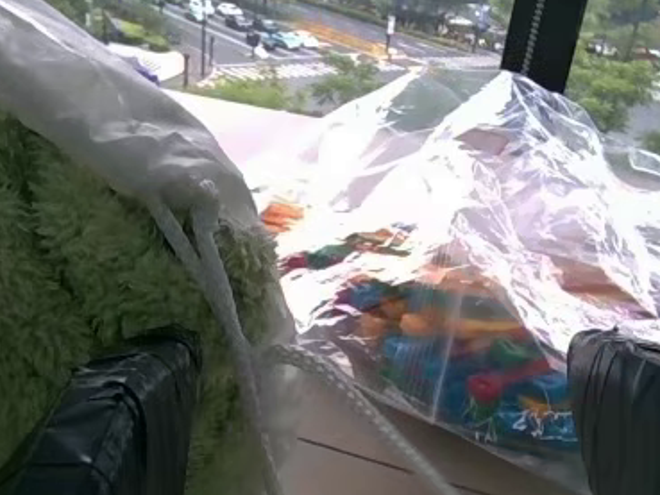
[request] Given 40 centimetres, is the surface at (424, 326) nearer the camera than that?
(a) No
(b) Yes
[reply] (b) Yes
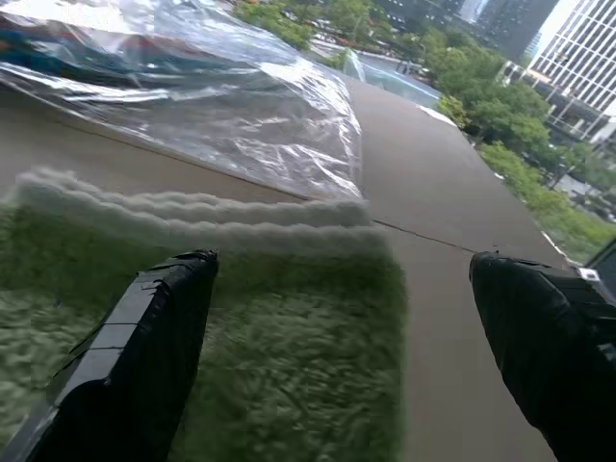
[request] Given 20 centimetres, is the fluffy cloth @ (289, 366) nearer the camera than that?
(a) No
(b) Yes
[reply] (b) Yes
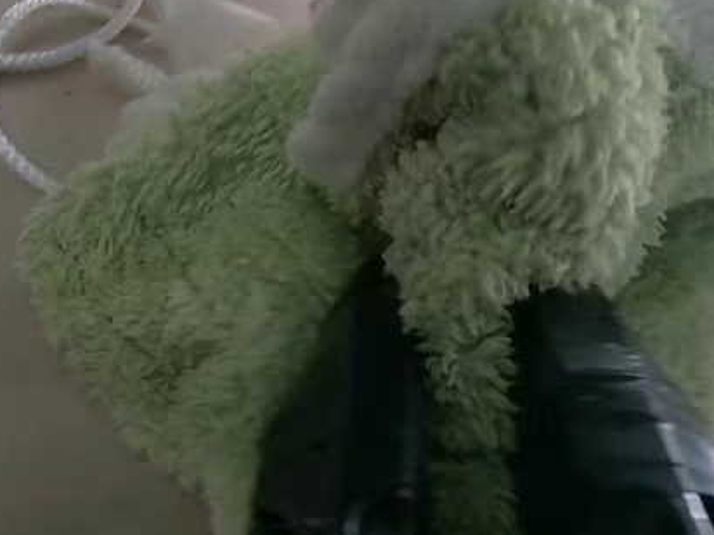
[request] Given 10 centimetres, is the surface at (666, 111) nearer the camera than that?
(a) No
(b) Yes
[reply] (b) Yes
